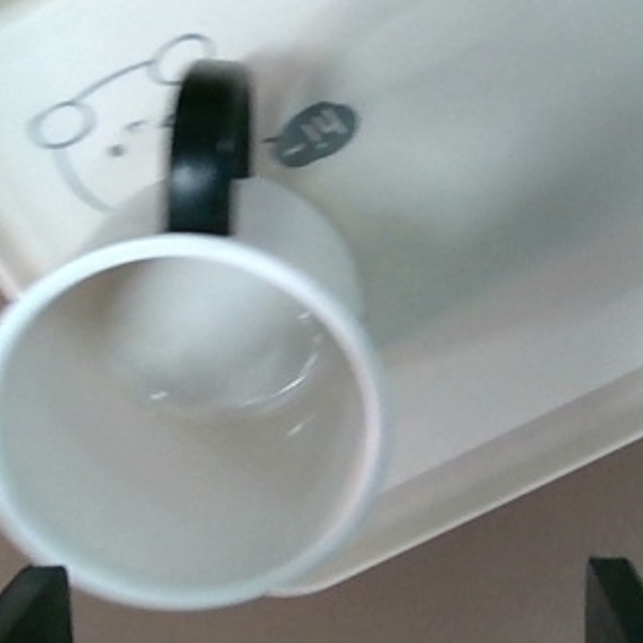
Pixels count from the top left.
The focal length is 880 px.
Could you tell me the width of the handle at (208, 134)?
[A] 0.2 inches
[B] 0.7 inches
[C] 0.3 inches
[B]
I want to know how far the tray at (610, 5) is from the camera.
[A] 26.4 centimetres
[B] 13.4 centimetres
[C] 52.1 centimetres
[A]
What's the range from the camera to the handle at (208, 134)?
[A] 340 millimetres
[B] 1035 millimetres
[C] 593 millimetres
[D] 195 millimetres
[D]
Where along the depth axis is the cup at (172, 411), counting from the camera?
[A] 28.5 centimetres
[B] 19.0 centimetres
[A]
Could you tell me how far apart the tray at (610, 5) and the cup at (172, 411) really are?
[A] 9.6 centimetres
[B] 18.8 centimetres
[B]
